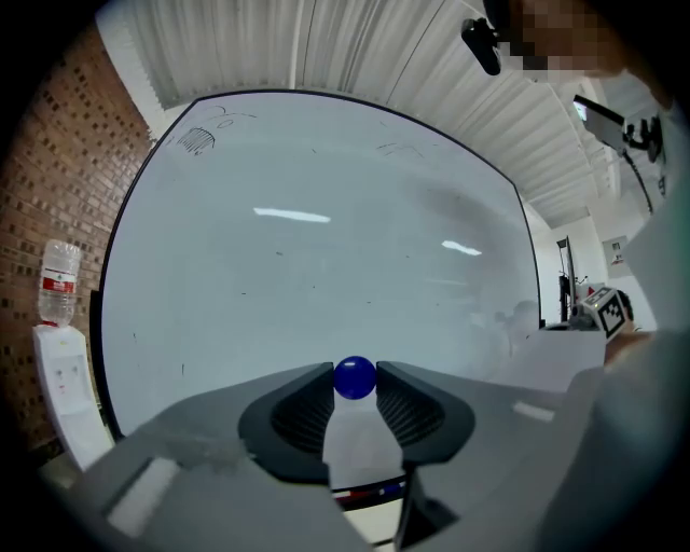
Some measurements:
[request] From the camera, how far is the surface at [435, 197]?
[reply] 29.2 centimetres
[request] For this image, determine the depth of the magnet near [354, 376].
[reply] 9.5 centimetres
[request] Please tell me the depth of the surface at [376, 281] as seen from the camera.
[reply] 23.7 centimetres
[request] Out of the surface at [421, 303] and the surface at [295, 279], which is closer in?
[reply] the surface at [295, 279]
[request] The surface at [214, 270] is how far from the camera?
[reply] 18.4 centimetres
[request] Compute the depth of the surface at [382, 132] in camera coordinates.
[reply] 28.7 centimetres
